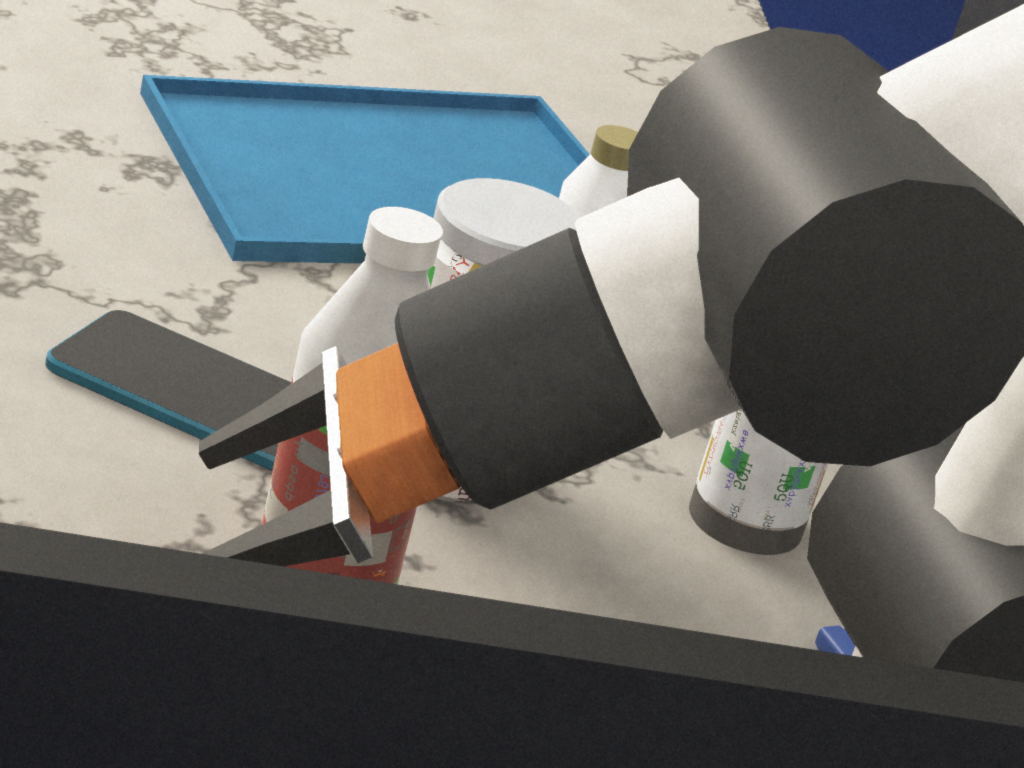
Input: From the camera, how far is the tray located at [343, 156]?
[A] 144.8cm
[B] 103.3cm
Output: A
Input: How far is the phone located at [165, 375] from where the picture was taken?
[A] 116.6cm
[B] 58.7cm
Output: A
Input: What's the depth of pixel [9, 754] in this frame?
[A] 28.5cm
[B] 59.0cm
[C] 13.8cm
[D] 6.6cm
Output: B
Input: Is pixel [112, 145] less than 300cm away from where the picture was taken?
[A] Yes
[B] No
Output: A
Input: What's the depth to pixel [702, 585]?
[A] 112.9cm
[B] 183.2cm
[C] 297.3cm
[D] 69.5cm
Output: A
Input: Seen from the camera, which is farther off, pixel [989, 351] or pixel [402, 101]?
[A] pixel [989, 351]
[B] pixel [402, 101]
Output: B
